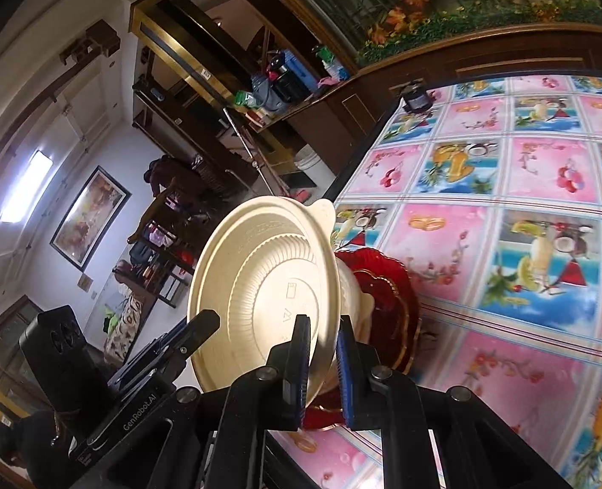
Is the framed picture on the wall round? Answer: No, the framed picture on the wall is rectangular.
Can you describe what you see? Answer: My black gripper is at a cream plastic bowl above red dishes on a table with a colourful pink and blue tablecloth, in a room with a framed picture on a white wall and a wooden counter behind.
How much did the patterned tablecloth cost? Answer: I can't tell what the tablecloth cost from a photo.
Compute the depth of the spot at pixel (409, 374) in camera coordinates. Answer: approx. 21.2cm
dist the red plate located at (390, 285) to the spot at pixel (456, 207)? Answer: approx. 14.1cm
